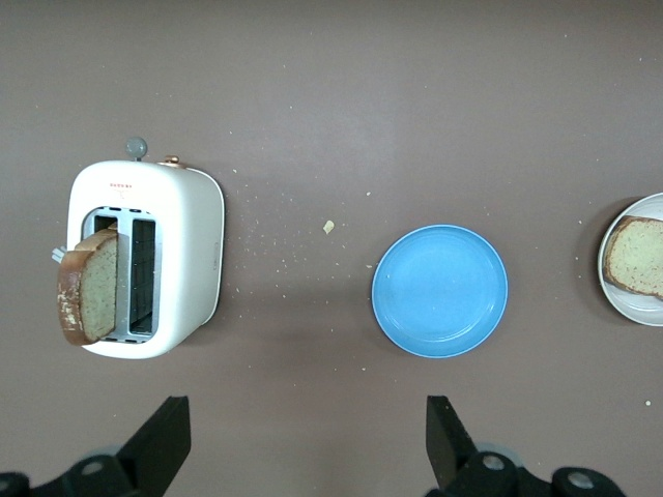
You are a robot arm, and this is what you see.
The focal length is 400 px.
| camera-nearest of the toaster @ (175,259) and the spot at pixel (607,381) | The toaster @ (175,259). |
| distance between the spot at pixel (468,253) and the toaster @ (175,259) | 401 mm. |
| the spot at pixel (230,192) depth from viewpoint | 585 mm. |
